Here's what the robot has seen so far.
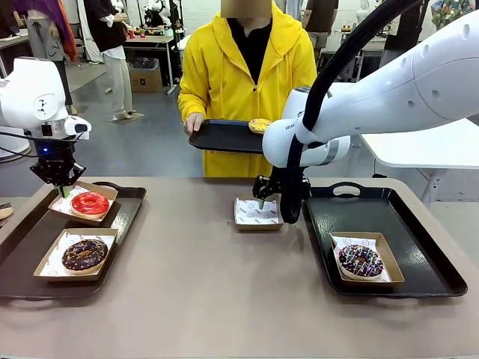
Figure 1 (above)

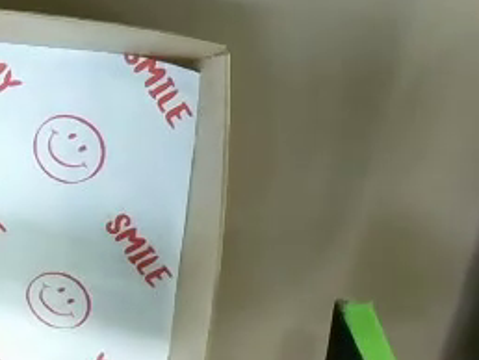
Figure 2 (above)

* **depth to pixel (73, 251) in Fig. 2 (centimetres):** 16.8
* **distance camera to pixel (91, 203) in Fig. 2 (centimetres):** 16.3
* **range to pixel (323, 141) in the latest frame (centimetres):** 16.0
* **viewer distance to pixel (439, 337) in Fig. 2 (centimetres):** 17.9
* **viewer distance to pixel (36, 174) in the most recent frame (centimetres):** 16.0
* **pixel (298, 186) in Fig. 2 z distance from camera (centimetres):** 16.4
